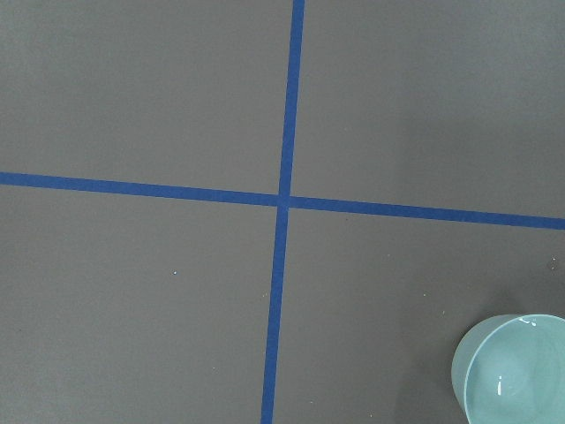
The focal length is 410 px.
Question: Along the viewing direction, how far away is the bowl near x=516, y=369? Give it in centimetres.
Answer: 36.7 cm or so.

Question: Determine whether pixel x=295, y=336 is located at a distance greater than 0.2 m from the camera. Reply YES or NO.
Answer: YES

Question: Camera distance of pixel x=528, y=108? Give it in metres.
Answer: Somewhere near 0.370 m.

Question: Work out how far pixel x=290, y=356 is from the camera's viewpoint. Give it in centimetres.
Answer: Its depth is about 35.7 cm.

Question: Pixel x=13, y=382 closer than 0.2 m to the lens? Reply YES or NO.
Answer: NO

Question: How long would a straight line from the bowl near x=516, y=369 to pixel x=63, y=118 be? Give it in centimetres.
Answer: Close to 45.0 cm.

